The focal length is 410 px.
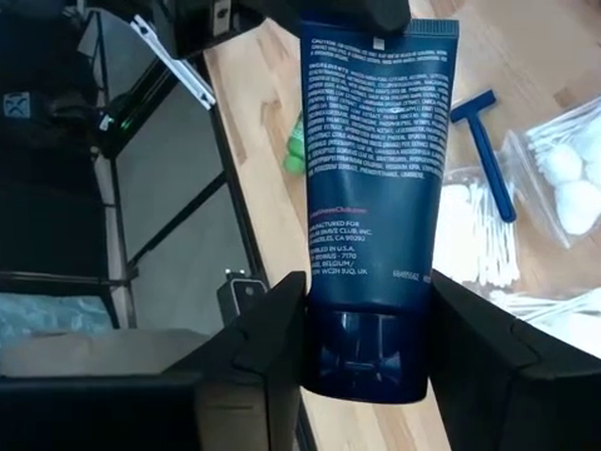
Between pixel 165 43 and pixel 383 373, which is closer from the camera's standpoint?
pixel 383 373

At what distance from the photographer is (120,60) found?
2964mm

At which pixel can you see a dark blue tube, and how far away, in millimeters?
(372, 188), 90 millimeters

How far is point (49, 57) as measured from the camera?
10.211ft

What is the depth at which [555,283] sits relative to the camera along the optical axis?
10.64 inches

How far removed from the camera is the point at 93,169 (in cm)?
276.5

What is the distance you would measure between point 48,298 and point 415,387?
245.5cm

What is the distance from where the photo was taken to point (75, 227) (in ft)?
8.049

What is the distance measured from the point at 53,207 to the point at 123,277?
578 mm

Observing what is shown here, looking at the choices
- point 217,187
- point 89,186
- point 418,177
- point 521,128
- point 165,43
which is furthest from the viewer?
point 89,186

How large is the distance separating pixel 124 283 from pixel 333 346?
249.9 centimetres

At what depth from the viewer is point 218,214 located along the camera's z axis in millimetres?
1946

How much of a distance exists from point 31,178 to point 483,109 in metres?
2.728

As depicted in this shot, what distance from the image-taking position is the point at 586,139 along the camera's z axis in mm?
252

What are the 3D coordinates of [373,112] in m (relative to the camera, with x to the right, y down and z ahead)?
(0.017, -0.026, 0.093)

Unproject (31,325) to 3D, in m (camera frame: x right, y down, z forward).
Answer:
(-1.272, 0.473, 2.030)

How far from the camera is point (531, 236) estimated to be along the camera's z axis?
0.287 m

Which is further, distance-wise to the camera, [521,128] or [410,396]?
[521,128]
